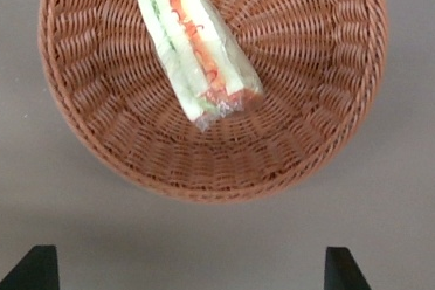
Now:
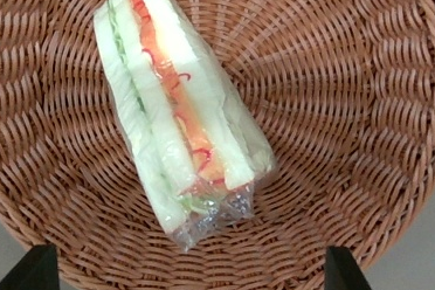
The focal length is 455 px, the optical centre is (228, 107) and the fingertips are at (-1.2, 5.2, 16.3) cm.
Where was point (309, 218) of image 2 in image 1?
[288, 132]
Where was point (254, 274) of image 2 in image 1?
[249, 170]
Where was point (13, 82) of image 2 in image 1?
[79, 35]
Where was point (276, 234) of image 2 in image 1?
[265, 144]
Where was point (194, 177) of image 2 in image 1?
[207, 87]
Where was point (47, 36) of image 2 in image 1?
[101, 3]
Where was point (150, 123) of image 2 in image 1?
[178, 56]
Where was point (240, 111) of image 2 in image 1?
[236, 50]
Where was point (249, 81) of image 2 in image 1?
[244, 33]
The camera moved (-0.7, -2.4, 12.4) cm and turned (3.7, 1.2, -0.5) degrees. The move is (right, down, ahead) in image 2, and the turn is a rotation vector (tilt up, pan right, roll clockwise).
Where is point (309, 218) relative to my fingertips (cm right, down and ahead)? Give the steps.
Match in image 1: (288, 132)
Lens distortion: small
With the camera's turn undone = (288, 132) rotated by (-3.7, -1.2, 0.5) degrees = (278, 162)
Parallax in y = 162 - 218 = -56 px
Pixels from centre = 162 - 107 = 55 px
Depth = (focal length * move down - pixels from centre * move ahead) / parallax = (455 * (-2.4) - 55 * 12.4) / (-56) = (-1092 - 682) / (-56) = -1774 / (-56) = 31.7 cm
Right of the camera = (x - centre x) * depth / focal length = (309 - 228) * 31.7 / 455 = 5.6 cm
Down from the camera = (y - centre y) * depth / focal length = (218 - 107) * 31.7 / 455 = 7.7 cm
Offset = (right, down, depth) - fingertips = (5.6, 7.7, 31.7) - (-1.2, 5.2, 16.3) = (6.8, 2.5, 15.4) cm
If I closed now, would that point be between the fingertips? no
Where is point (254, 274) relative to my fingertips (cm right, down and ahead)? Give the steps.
Match in image 1: (249, 170)
Lens distortion: small
With the camera's turn undone = (249, 170) rotated by (-3.7, -1.2, 0.5) degrees = (239, 200)
Parallax in y = 200 - 274 = -74 px
Pixels from centre = 200 - 107 = 93 px
Depth = (focal length * move down - pixels from centre * move ahead) / parallax = (455 * (-2.4) - 93 * 12.4) / (-74) = (-1092 - 1153.2) / (-74) = -2245.2 / (-74) = 30.3 cm
Right of the camera = (x - centre x) * depth / focal length = (254 - 228) * 30.3 / 455 = 1.7 cm
Down from the camera = (y - centre y) * depth / focal length = (274 - 107) * 30.3 / 455 = 11.1 cm
Offset = (right, down, depth) - fingertips = (1.7, 11.1, 30.3) - (-1.2, 5.2, 16.3) = (2.9, 5.9, 14.0) cm
If I closed now, would that point be between the fingertips? no
